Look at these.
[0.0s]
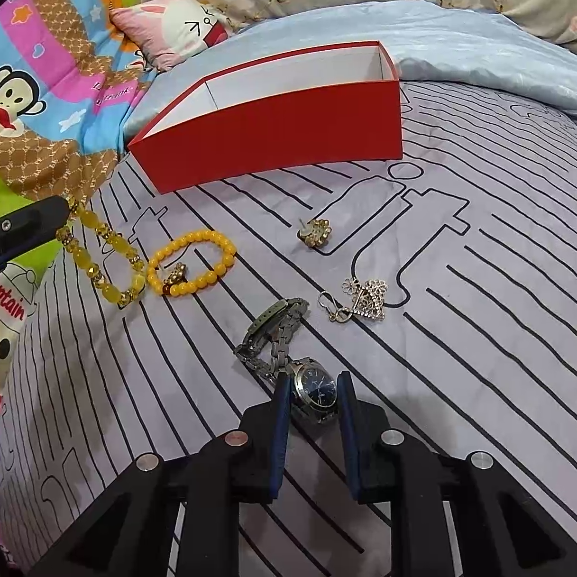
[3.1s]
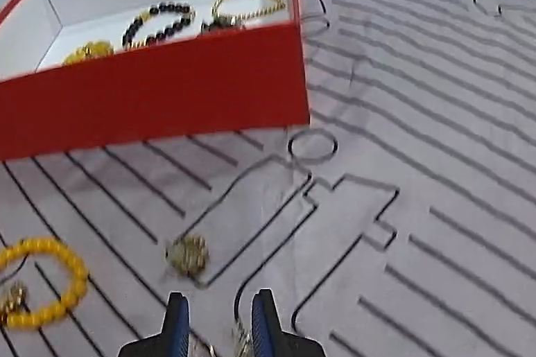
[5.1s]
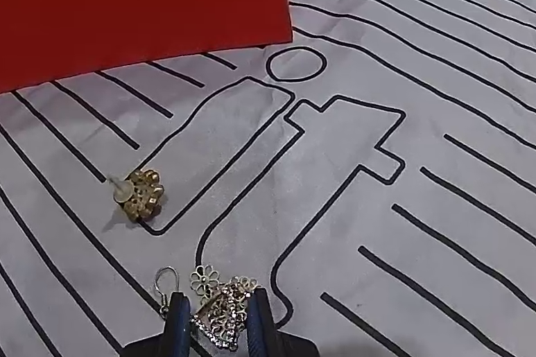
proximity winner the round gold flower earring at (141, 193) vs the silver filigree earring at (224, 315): The silver filigree earring
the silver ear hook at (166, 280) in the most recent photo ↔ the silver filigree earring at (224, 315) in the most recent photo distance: 2.3 cm
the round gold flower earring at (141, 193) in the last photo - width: 1.8 cm
